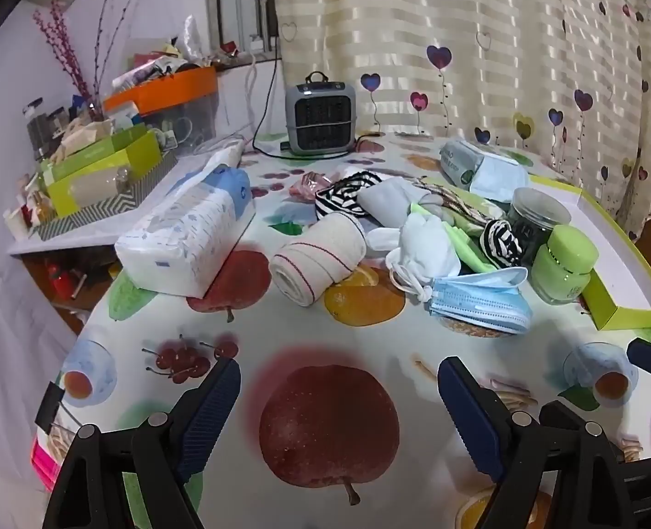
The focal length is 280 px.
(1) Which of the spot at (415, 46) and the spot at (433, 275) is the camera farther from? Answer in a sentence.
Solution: Of the spot at (415, 46) and the spot at (433, 275), the camera is farther from the spot at (415, 46).
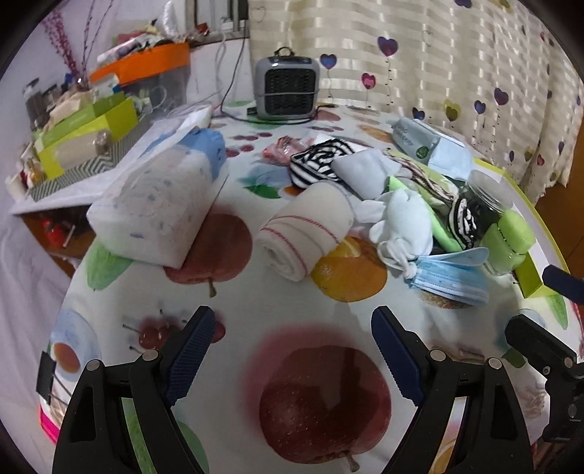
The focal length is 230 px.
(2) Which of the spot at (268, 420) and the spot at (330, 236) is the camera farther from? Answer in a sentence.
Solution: Of the spot at (268, 420) and the spot at (330, 236), the camera is farther from the spot at (330, 236).
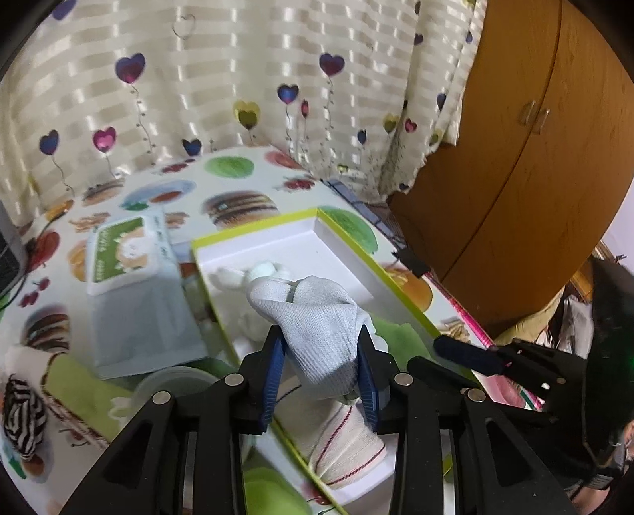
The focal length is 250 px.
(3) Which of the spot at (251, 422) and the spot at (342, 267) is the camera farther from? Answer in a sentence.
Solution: Of the spot at (251, 422) and the spot at (342, 267), the camera is farther from the spot at (342, 267).
